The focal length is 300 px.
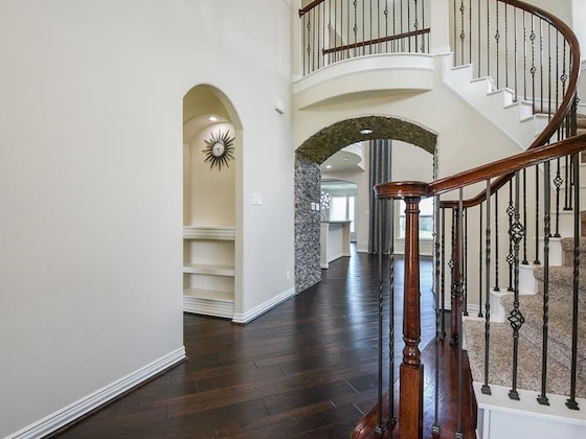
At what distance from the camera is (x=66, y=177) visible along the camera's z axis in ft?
4.85

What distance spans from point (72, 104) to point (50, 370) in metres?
1.30

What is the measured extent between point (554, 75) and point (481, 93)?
2095 mm

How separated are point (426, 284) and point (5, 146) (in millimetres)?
4861

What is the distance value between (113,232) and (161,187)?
18.0 inches

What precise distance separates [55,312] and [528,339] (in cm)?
235

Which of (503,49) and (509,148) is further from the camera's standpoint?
(503,49)

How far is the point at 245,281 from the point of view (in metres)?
2.96

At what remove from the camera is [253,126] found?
10.1 ft

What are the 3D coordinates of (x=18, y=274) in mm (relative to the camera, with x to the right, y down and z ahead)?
(-1199, 239, 1304)

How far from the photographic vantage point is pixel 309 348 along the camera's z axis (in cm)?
235

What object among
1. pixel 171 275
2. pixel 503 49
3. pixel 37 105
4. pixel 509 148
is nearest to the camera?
pixel 37 105

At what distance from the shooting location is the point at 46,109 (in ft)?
4.60

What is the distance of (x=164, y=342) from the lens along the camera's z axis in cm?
204

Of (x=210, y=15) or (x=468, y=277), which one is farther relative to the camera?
(x=468, y=277)

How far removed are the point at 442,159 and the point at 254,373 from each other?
2.89 m

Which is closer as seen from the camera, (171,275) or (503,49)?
(171,275)

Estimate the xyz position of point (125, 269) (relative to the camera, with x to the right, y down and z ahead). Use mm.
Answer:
(-999, 295, 1778)

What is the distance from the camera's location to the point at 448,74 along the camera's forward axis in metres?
3.29

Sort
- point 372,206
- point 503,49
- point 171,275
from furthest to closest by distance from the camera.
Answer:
point 372,206, point 503,49, point 171,275

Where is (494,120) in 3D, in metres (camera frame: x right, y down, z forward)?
(2.10, -1.03, 3.11)

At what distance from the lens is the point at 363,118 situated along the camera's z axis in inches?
147

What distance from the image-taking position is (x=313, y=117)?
392cm
